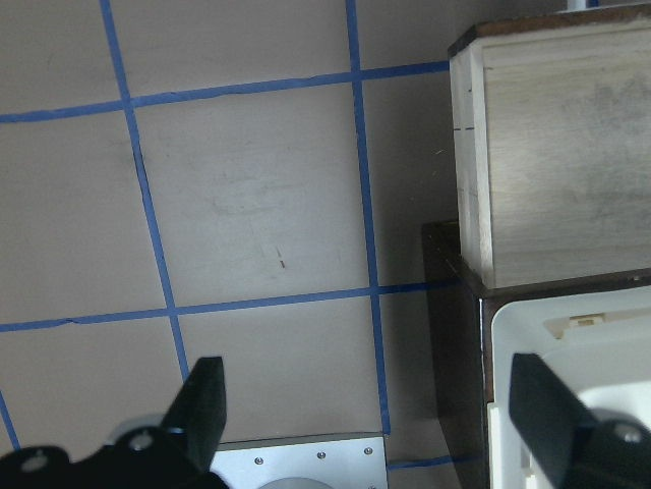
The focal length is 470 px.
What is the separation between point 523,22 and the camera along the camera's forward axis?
302 millimetres

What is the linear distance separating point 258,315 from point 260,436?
0.158m

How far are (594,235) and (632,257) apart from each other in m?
0.042

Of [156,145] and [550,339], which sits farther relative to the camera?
[156,145]

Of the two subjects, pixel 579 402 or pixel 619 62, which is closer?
pixel 579 402

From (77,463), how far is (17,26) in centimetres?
53.4

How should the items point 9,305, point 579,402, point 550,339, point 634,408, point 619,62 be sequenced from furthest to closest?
1. point 9,305
2. point 619,62
3. point 550,339
4. point 634,408
5. point 579,402

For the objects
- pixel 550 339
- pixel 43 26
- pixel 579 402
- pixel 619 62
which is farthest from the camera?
pixel 43 26

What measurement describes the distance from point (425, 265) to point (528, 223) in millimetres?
148

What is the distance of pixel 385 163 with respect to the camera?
50.5 centimetres

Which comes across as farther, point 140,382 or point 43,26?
point 140,382

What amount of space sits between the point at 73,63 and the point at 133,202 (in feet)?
0.494

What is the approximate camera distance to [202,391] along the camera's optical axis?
11.9 centimetres

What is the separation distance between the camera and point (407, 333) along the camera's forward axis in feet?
1.804

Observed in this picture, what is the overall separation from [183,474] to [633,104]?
1.344 feet

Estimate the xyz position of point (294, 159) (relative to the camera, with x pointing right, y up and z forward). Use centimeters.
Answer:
(-3.6, 9.3, 50.4)

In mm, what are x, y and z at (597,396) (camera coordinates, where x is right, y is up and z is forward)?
(135, -75, 236)

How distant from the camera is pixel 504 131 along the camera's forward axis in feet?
1.186

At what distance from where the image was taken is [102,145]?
1.640 ft

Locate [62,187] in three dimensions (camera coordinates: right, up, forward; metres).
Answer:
(-0.288, 0.063, 0.511)

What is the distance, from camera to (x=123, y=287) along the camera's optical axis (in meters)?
0.536

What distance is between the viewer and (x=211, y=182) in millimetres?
509

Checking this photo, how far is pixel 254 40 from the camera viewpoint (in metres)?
0.476
